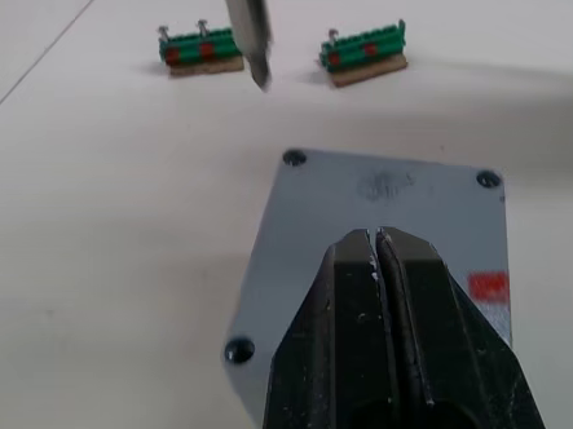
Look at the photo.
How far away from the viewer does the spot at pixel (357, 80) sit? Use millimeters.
273mm
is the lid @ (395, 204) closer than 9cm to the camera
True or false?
false
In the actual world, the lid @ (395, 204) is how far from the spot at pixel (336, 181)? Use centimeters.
2.4cm
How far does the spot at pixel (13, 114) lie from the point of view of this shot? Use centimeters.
28.6cm
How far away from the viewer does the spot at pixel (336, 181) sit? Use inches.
6.5in
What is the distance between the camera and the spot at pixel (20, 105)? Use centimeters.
29.0cm
